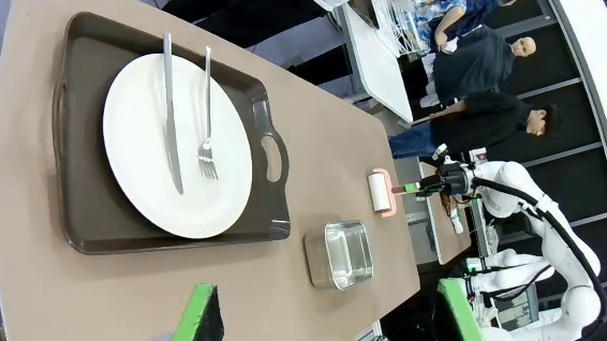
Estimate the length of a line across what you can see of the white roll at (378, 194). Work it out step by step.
True size ≈ 10.6 cm
Endpoints: (375, 173), (382, 211)
Size in pixels = √((382 - 375)² + (211 - 173)²) = 39 px
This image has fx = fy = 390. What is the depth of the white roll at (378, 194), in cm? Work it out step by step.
Depth = focal length × true size / size in pixels = 390 × 10.6 / 39 = 106.0 cm
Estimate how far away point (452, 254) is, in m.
2.364
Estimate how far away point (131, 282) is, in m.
0.390
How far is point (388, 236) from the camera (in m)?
1.099
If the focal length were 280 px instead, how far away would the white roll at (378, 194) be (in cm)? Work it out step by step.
Depth = focal length × true size / size in pixels = 280 × 10.6 / 39 = 76.1 cm
